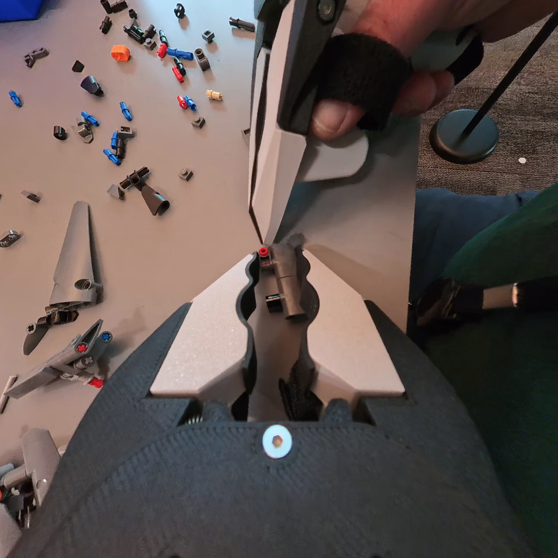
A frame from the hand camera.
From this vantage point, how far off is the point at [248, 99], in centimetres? ~18.8 centimetres
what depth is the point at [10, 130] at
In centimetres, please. ~21.3 centimetres
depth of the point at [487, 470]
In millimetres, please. ~48 millimetres
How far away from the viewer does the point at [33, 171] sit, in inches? ~7.8 inches
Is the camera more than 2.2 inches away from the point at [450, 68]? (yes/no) yes
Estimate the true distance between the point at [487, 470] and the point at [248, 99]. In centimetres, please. ~24.1 centimetres
